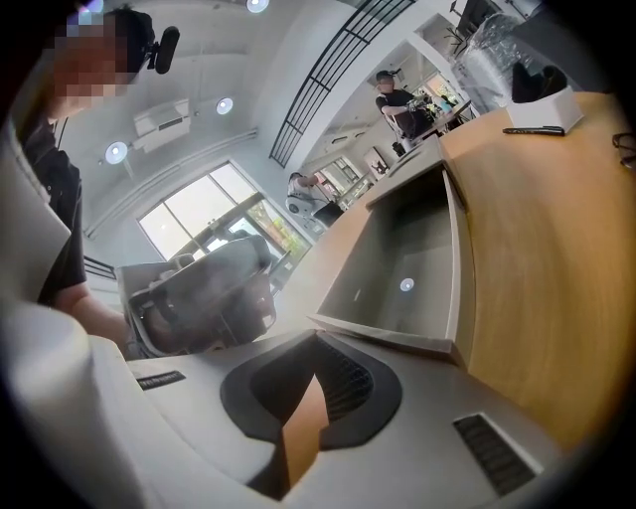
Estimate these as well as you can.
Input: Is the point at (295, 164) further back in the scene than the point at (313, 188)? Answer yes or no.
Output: Yes.
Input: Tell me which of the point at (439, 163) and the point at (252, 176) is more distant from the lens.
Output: The point at (252, 176) lies farther out.
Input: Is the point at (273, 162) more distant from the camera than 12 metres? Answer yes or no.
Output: No.
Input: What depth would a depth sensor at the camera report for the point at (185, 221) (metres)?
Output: I'd say 3.9 metres.
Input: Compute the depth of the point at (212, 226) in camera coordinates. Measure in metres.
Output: Estimated at 4.3 metres.
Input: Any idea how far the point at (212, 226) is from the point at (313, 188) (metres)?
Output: Somewhere around 3.8 metres.
